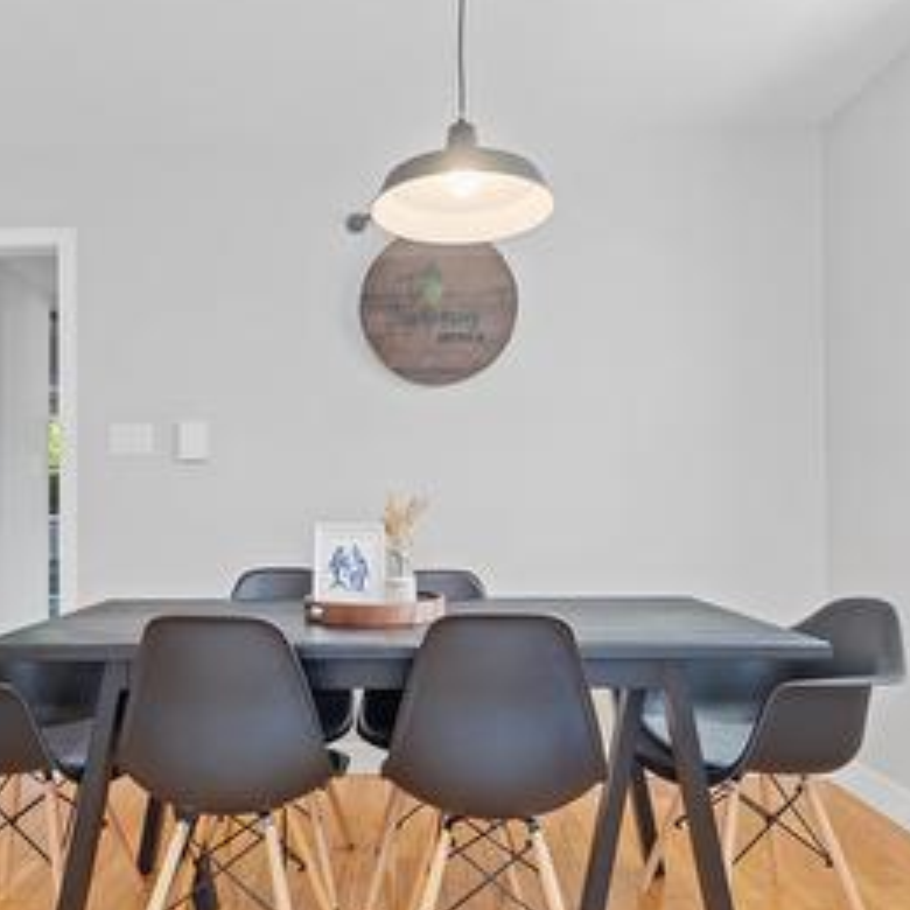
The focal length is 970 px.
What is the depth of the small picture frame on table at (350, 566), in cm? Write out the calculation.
Opposite edges: (350, 521), (350, 601)
Actual span ≈ 19.5 cm
Span in pixels = 601 − 521 = 80 px
Distance = focal length × actual span ÷ span in pixels = 970 × 19.5 ÷ 80 = 236.4 cm
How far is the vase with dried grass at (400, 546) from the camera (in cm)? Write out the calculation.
Opposite edges: (406, 494), (395, 601)
Actual span ≈ 26.9 cm
Span in pixels = √((406 − 395)² + (601 − 494)²) = 108 px
Distance = focal length × actual span ÷ span in pixels = 970 × 26.9 ÷ 108 = 241.6 cm
